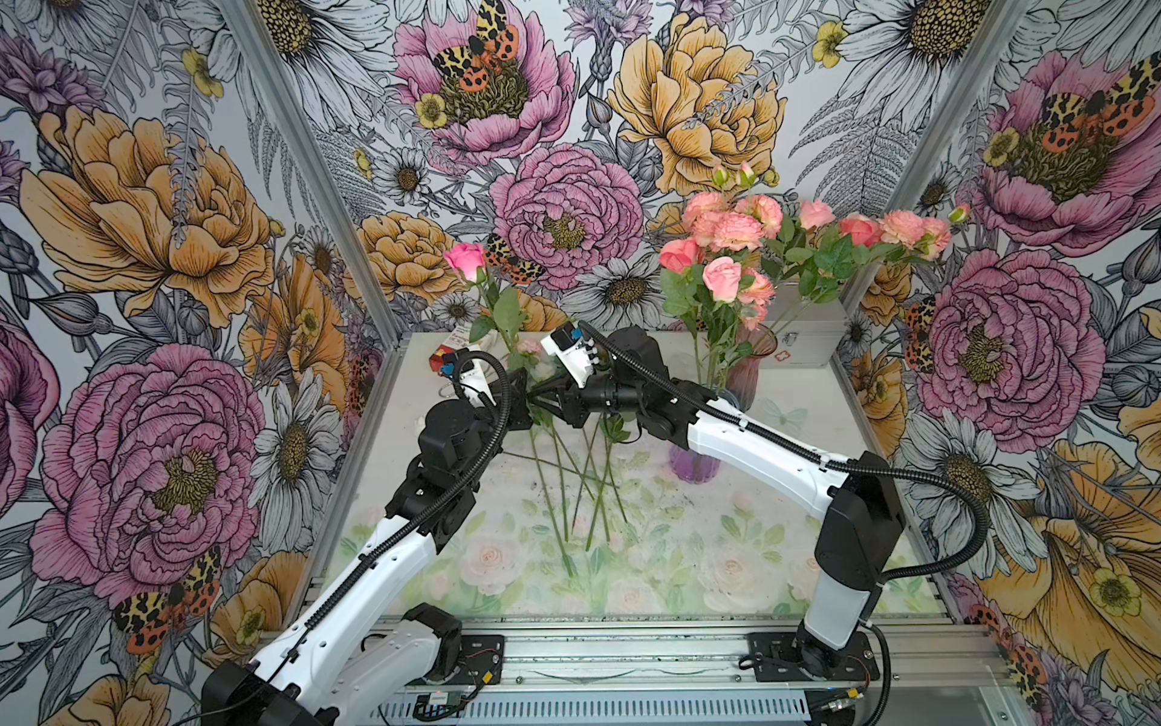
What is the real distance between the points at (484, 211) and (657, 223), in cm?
38.3
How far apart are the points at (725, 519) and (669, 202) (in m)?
0.67
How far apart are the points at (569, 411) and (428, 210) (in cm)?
61.4
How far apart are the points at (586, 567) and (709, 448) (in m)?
0.42
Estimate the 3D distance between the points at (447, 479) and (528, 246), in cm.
66.2
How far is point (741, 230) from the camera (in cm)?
66.4
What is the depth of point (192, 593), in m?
0.65
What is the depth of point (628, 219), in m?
1.02
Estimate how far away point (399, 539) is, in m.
0.49
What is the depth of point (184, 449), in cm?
63.5
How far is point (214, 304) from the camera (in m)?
0.68
